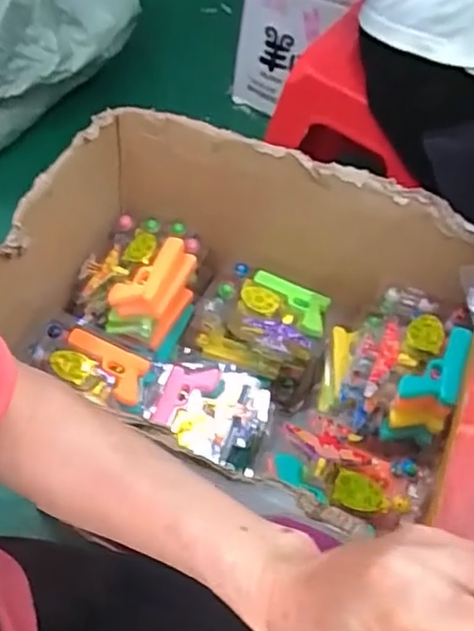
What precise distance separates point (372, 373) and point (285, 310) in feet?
0.551

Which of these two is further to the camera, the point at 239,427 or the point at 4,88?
the point at 4,88

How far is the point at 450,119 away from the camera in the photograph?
0.874 m

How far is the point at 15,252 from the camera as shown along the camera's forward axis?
2.183 ft

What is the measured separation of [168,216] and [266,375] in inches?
10.67

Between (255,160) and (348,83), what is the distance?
269 millimetres

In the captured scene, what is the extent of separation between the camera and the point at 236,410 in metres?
0.735

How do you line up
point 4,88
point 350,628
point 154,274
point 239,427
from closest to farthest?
1. point 350,628
2. point 239,427
3. point 154,274
4. point 4,88

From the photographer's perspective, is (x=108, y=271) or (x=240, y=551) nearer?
(x=240, y=551)

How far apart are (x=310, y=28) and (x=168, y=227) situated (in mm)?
831

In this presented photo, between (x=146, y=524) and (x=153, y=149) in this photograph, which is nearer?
(x=146, y=524)

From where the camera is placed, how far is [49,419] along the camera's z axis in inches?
13.85

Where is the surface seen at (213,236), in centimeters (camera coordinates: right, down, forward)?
(-3.8, -10.7, 90.9)

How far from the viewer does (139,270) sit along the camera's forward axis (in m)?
0.813

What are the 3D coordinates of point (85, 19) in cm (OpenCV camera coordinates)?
(-35.8, -67.2, 149.9)

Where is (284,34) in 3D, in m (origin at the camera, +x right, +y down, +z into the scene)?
(0.091, -0.588, 1.424)

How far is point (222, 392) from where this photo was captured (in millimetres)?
747

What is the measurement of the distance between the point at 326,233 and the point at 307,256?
0.050 m

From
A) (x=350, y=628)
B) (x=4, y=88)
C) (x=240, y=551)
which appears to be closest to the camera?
(x=350, y=628)

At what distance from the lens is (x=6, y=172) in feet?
4.777

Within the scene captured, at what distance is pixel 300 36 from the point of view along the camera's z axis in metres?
1.421

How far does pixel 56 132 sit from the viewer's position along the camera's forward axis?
1.501m

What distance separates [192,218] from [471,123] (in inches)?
14.93
